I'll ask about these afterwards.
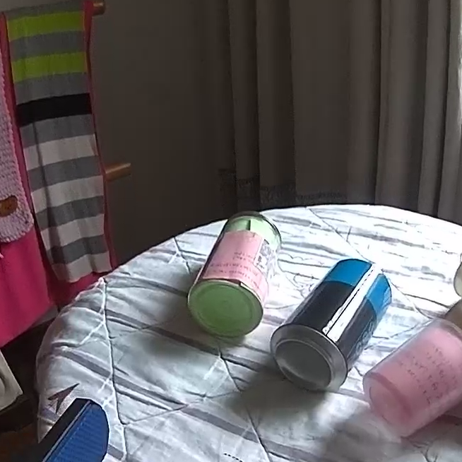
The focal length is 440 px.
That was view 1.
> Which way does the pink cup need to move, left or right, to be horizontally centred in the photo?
Left
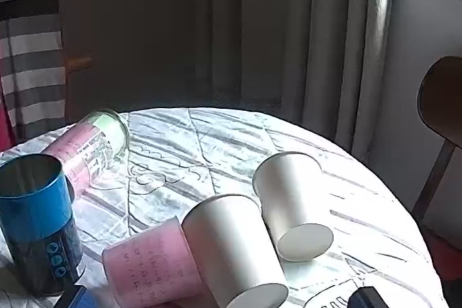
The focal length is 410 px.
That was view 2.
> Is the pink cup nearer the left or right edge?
Left
